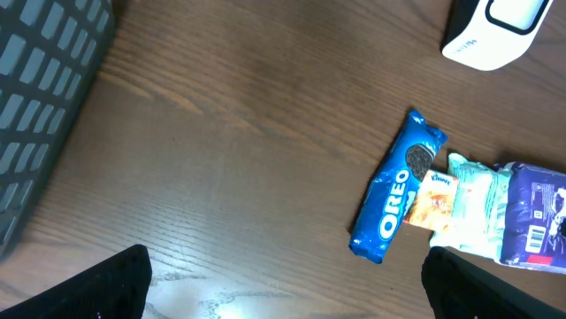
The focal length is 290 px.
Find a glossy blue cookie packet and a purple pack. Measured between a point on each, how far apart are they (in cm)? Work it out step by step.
Glossy blue cookie packet: pixel (393, 187), depth ≈ 34.9 cm
Purple pack: pixel (533, 251), depth ≈ 34.7 cm
Gap in the image plane ≈ 18.8 cm
Depth gap = 34.9 - 34.7 = 0.2 cm
Distance = sqrt(gap in the image plane^2 + depth gap^2) = sqrt(18.8^2 + 0.2^2) = 18.8 cm
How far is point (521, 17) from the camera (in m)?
0.34
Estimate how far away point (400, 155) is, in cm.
35.6
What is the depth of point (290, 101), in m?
0.36
